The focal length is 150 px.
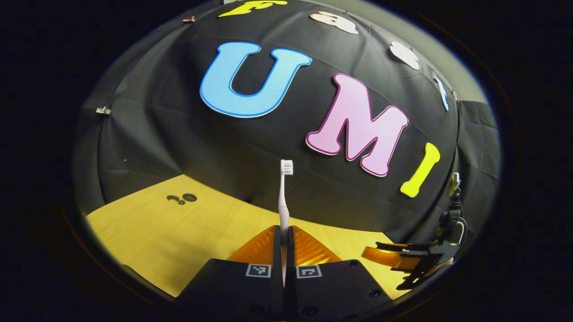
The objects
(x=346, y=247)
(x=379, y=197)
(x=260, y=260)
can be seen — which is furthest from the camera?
(x=379, y=197)

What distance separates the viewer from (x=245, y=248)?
0.286 feet

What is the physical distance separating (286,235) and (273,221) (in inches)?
15.07

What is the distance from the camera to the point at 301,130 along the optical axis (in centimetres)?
40.2

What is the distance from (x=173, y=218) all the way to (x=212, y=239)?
124 millimetres

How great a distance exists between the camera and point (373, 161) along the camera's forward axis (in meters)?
0.43

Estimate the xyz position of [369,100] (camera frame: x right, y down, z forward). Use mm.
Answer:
(274, -240, 370)

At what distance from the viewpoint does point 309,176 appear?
1.499 feet

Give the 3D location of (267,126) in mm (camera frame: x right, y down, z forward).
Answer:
(-56, -124, 396)

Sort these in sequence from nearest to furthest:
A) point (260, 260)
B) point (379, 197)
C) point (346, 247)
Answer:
point (260, 260), point (346, 247), point (379, 197)

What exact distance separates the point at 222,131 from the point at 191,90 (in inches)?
8.34

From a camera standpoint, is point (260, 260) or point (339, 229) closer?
point (260, 260)

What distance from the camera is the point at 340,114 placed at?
15.12 inches

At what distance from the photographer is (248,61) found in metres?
0.32

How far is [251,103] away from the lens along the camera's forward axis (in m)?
0.36

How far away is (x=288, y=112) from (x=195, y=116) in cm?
29.9

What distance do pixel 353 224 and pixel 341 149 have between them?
1.318ft

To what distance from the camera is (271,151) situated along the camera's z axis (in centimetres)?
42.5

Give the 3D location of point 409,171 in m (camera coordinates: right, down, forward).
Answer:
(0.538, 0.035, 0.455)

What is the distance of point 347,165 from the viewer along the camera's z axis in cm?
44.4

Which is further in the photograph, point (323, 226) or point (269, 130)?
point (323, 226)

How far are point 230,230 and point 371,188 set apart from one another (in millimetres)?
503

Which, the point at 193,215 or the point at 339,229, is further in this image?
the point at 339,229
